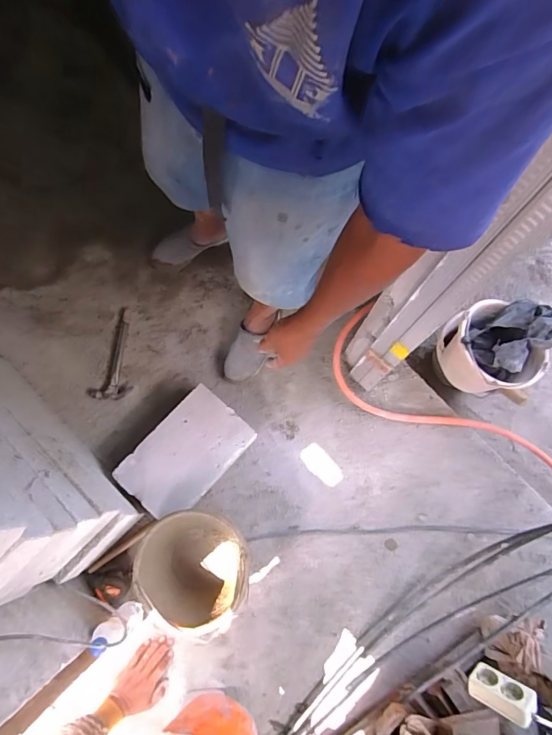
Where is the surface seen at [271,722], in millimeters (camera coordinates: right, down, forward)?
(-12, 871, 967)

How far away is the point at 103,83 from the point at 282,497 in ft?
4.965

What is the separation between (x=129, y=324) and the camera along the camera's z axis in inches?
49.32

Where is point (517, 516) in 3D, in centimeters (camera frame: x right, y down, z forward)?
(65.4, 40.9, 114.8)

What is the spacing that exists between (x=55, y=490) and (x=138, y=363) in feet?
1.772

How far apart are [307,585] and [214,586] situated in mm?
245

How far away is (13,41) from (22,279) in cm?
79.6

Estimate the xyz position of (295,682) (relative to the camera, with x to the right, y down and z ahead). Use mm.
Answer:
(48, 793, 1005)

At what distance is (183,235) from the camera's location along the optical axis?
125.7 centimetres

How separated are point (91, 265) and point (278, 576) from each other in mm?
1078

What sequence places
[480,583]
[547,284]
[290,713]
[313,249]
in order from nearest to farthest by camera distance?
[313,249] < [290,713] < [480,583] < [547,284]

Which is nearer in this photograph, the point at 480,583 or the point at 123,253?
the point at 480,583

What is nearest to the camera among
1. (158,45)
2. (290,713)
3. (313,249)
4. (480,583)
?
(158,45)

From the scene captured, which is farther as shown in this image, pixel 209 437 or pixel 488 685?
pixel 209 437

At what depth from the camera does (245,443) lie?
1.079 m

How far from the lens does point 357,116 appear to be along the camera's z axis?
0.346 m

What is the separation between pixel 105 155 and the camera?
1.524 meters

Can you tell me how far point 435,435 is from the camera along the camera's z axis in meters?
1.211

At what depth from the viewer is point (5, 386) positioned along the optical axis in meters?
1.128

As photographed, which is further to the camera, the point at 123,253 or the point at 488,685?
the point at 123,253

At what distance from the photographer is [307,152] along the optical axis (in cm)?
49.3

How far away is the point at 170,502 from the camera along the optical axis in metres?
1.009

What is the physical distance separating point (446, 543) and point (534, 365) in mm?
522
